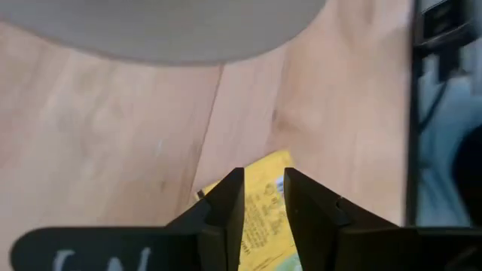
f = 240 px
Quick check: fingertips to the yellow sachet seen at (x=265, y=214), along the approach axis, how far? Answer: 0.043m ahead.
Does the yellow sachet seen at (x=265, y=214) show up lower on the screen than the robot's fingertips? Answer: Yes.
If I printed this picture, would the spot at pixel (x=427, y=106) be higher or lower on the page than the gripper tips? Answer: The spot at pixel (x=427, y=106) is higher in the picture.
